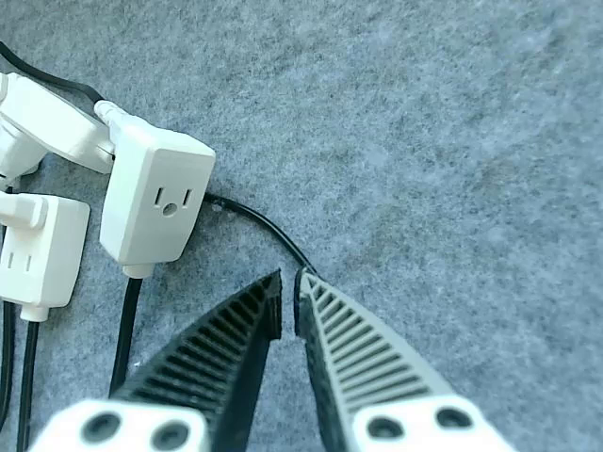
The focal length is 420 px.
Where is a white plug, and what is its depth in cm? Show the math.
Pixel: (42, 245)
Edge pixels: (40, 321), (45, 195)
Size in the image = √((45 − 40)² + (321 − 195)²) = 126 px
Physical size ≈ 5.4 cm
Depth = focal length × physical size ÷ size in the image = 420 × 5.4 ÷ 126 = 18.0 cm
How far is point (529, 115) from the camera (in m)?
0.132
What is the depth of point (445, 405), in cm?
7.7
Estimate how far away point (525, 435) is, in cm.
11.9
